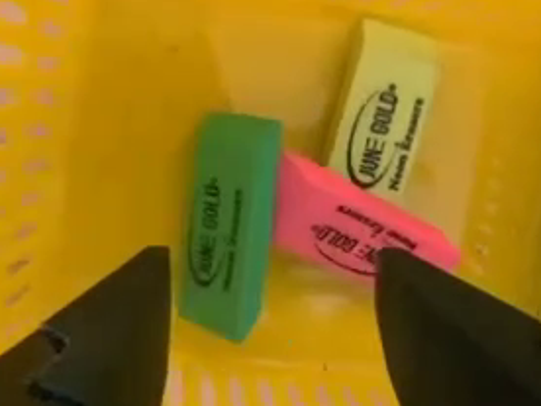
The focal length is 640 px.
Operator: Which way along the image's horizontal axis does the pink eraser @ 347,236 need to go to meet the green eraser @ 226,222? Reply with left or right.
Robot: left
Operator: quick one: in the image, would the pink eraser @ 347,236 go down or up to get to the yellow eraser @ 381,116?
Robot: up
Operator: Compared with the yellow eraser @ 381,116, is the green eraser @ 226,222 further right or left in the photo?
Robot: left
